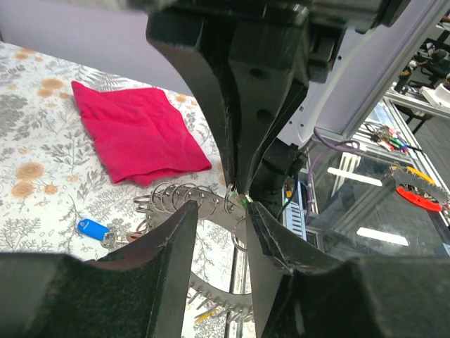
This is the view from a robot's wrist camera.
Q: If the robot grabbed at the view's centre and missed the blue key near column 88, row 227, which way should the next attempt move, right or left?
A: Left
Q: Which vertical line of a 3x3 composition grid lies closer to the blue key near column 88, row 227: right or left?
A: Left
